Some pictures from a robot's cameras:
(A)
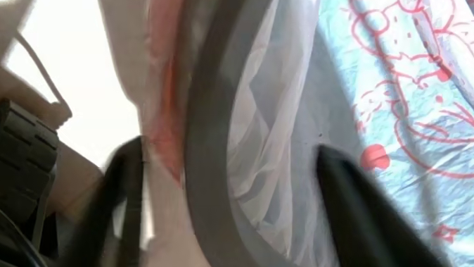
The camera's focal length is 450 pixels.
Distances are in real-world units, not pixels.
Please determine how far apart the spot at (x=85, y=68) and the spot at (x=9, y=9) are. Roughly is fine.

3 inches

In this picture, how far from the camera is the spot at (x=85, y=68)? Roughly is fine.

16 inches

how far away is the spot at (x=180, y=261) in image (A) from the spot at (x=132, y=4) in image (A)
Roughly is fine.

15 inches

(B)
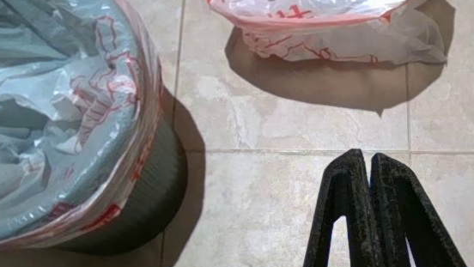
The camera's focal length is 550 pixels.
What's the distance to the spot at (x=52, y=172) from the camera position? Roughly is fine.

18 inches

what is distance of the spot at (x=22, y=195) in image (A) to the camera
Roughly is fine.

14 inches

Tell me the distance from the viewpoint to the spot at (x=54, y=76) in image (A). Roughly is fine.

16 inches

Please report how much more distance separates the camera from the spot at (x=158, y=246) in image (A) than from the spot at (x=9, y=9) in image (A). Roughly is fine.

9 inches

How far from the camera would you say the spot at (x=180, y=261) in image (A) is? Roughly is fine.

24 inches

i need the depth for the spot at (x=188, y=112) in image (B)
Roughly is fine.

29 inches

